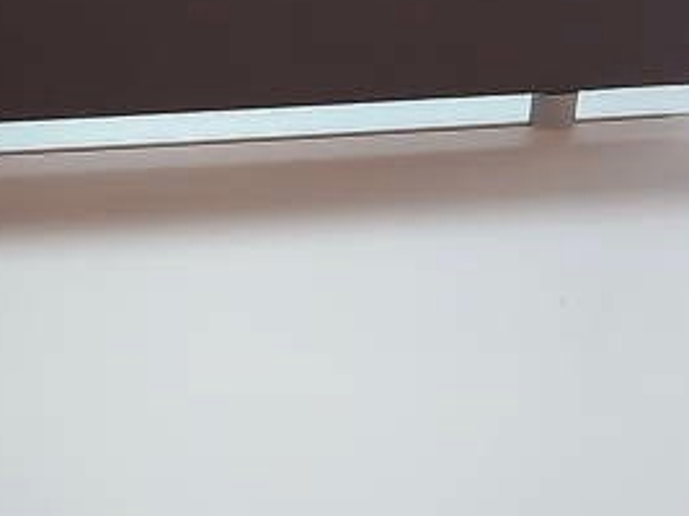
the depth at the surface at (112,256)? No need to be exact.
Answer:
0.52 meters.
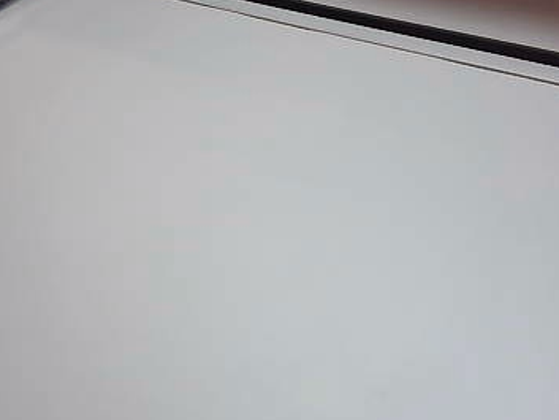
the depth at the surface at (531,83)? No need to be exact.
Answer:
0.42 meters.
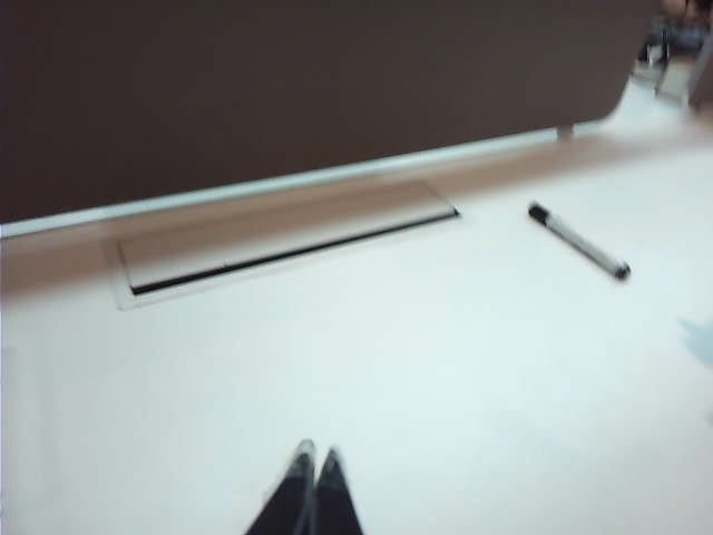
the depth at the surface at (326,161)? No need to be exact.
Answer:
0.63 meters.
